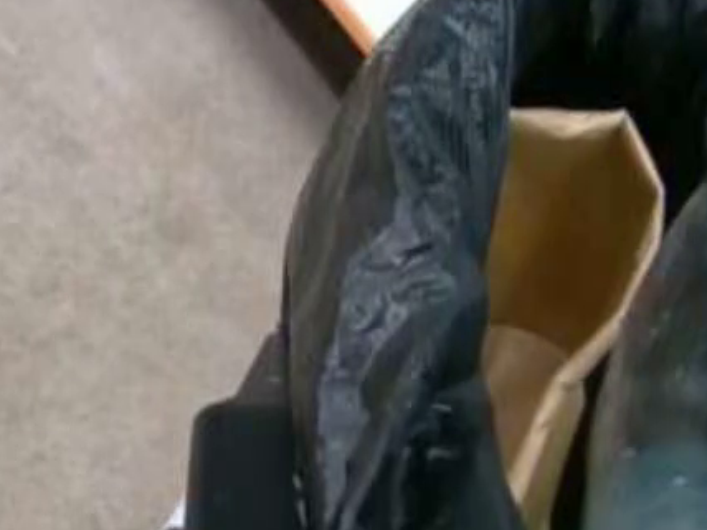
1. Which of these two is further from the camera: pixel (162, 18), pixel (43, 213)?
pixel (162, 18)
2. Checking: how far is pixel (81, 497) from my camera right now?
approx. 61.9 centimeters
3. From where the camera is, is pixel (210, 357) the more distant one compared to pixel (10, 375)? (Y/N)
Y
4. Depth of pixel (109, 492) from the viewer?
approx. 64.0 centimeters
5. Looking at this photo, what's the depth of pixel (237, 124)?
approx. 106.8 centimeters
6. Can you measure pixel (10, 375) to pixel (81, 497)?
approx. 10.0 centimeters
